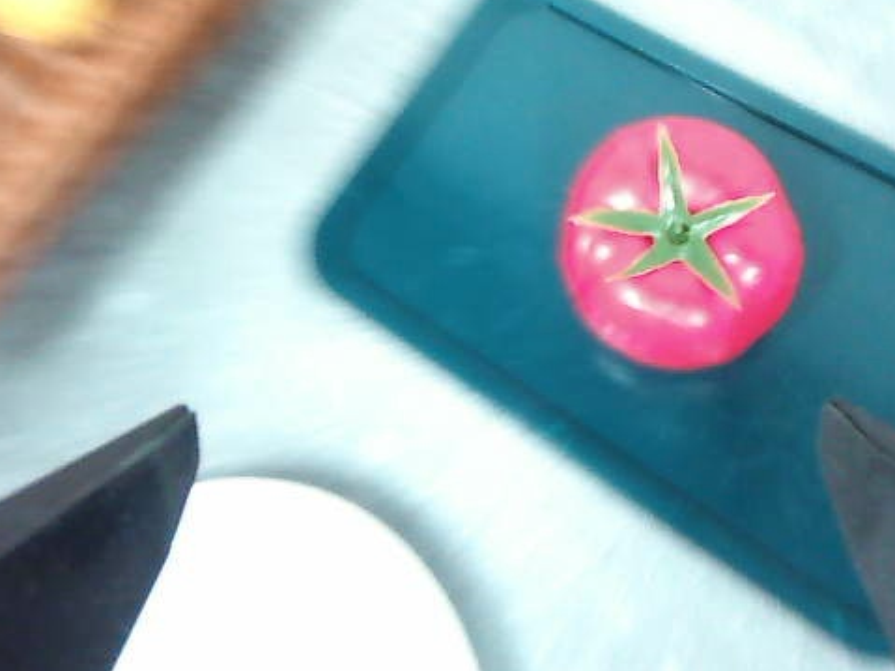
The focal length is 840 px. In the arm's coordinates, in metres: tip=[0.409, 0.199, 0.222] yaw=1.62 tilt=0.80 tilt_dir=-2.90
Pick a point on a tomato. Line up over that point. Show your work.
Tomato: at (681, 243)
Spot straight below the gripper: (609, 529)
Error right in the image ≈ 0.030 m
Error up in the image ≈ 0.075 m
Image right, in the arm's axes = (cos(yaw), sin(yaw)) = (cos(1.62), sin(1.62)) = (-0.049, 0.999)
Image up, in the arm's axes = (-sin(yaw), cos(yaw)) = (-0.999, -0.049)
Move = error right · image right + error up · image up = 0.030 · (-0.049, 0.999) + 0.075 · (-0.999, -0.049) = (-0.076, 0.026) m
Target = tip + move = (0.409, 0.199) + (-0.076, 0.026) = (0.333, 0.225) m
Length of the move = √((-0.076)² + 0.026²) = 0.080 m
Lined up before the move (within 0.02 m)? 0.080 ≥ 0.02, so no
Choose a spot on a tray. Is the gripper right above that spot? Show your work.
Tray: at (440, 251)
Spot straight below the gripper: (609, 529)
Error right in the image ≈ -0.061 m
Error up in the image ≈ 0.101 m
Image right, in the arm's axes = (cos(yaw), sin(yaw)) = (cos(1.62), sin(1.62)) = (-0.049, 0.999)
Image up, in the arm's axes = (-sin(yaw), cos(yaw)) = (-0.999, -0.049)
Move = error right · image right + error up · image up = -0.061 · (-0.049, 0.999) + 0.101 · (-0.999, -0.049) = (-0.098, -0.066) m
Target = tip + move = (0.409, 0.199) + (-0.098, -0.066) = (0.311, 0.133) m
Length of the move = √((-0.098)² + (-0.066)²) = 0.118 m
Lined up (within 0.02 m)? 0.118 ≥ 0.02, so no
